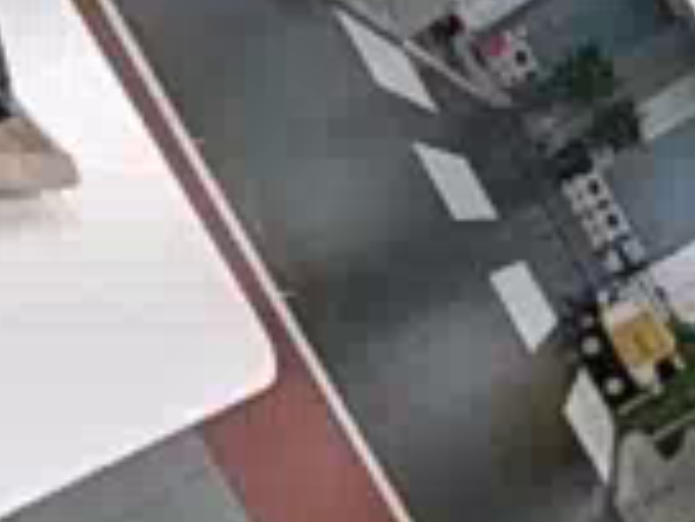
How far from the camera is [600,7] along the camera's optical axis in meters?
12.415

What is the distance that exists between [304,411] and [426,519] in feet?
2.249

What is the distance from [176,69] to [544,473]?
2.786 metres

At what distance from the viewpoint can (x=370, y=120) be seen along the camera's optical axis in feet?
20.255

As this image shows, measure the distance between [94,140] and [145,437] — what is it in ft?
0.628

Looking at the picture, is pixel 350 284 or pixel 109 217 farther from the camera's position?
pixel 350 284

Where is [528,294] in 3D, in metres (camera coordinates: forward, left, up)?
(7.970, -1.321, -0.249)

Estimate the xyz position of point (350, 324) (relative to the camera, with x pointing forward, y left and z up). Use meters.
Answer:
(3.803, -0.016, -0.224)

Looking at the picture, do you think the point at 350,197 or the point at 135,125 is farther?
the point at 350,197

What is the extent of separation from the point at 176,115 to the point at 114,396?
9.819ft

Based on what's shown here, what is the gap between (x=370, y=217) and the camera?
4.922 meters

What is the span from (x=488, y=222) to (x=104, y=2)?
5.113 meters

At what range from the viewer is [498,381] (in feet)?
18.256

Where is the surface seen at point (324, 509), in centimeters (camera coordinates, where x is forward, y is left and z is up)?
(277.4, 5.5, -62.9)

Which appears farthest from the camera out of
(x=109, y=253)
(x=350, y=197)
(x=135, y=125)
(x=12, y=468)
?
(x=350, y=197)

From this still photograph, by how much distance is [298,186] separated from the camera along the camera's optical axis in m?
4.173

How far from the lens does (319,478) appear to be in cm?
282.8

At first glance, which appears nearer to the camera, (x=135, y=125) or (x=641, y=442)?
(x=135, y=125)

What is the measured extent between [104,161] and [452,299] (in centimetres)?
506.4

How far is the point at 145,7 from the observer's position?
371.2 cm

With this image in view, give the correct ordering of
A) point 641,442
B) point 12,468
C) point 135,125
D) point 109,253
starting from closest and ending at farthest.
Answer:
1. point 12,468
2. point 109,253
3. point 135,125
4. point 641,442

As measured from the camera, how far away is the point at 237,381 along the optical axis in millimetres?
588

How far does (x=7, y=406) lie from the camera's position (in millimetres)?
402
